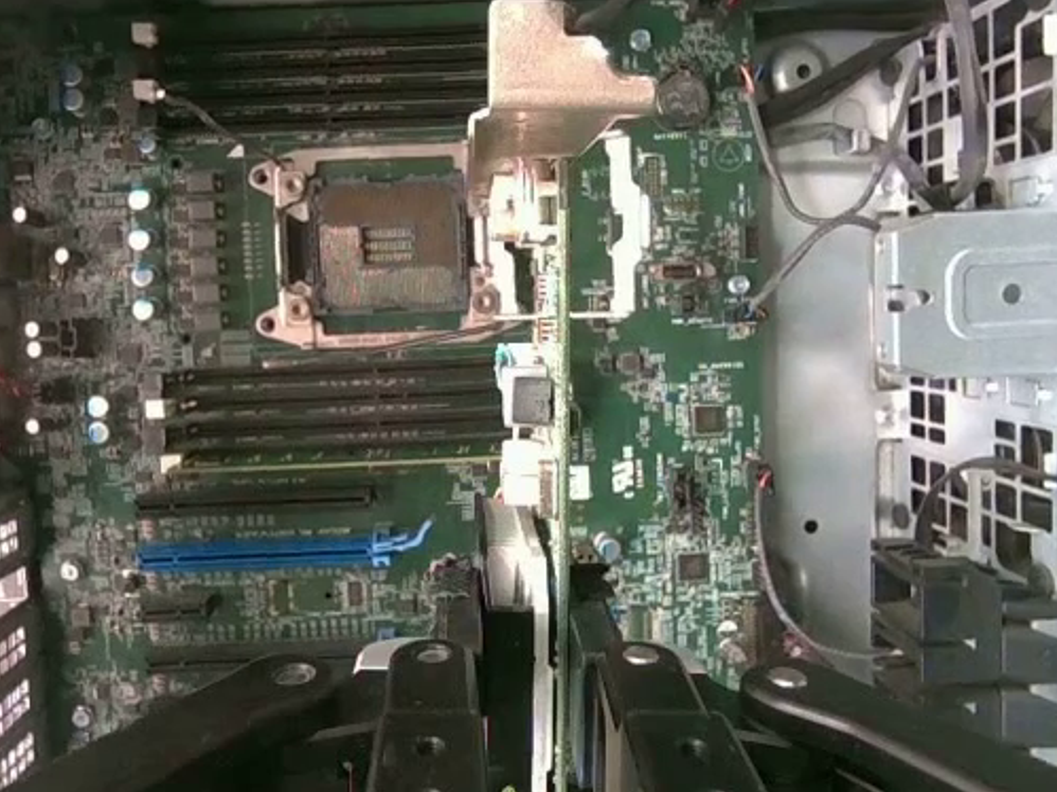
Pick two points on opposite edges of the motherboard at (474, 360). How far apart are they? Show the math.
Real size ≈ 28.5 cm
Edge pixels: (5, 384), (758, 346)
Size in pixels = sqrt((758 - 5)^2 + (384 - 346)^2) = 754 px
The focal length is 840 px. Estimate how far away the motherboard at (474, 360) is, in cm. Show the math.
Distance = focal length * real size / size in pixels = 840 * 28.5 / 754 = 31.8 cm
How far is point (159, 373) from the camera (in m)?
0.303
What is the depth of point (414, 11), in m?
0.313
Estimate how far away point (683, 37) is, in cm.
31.8
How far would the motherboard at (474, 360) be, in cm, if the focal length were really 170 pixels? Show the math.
Distance = focal length * real size / size in pixels = 170 * 28.5 / 754 = 6.4 cm
